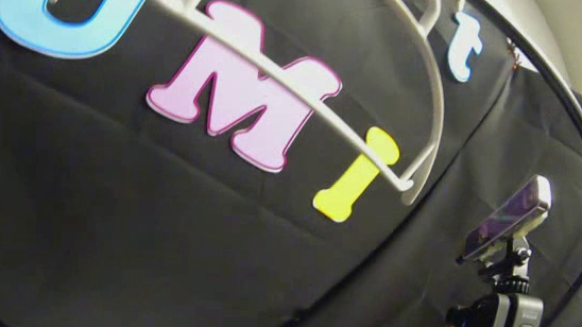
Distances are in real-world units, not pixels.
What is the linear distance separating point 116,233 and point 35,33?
0.510m

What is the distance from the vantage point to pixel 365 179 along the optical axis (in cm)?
90.3

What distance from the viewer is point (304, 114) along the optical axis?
2.416ft

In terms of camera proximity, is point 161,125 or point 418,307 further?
point 418,307

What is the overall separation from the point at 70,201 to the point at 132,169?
0.156m

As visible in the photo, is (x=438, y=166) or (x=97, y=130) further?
(x=438, y=166)

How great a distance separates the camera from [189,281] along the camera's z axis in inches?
30.33

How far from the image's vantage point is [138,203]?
64.8cm

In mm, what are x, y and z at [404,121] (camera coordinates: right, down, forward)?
(318, -130, 892)

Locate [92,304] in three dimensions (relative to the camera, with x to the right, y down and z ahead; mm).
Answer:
(-480, 413, 685)

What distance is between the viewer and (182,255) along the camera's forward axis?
734mm

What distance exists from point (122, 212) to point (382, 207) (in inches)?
27.93

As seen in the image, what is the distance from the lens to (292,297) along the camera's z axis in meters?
0.949

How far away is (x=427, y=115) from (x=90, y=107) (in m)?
0.860

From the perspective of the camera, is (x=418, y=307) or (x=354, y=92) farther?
(x=418, y=307)

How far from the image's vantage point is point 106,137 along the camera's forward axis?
1.890ft

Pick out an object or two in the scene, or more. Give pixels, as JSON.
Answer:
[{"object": "bare white hanger", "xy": [218, 11]}]

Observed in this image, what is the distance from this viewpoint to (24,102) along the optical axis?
1.577 feet
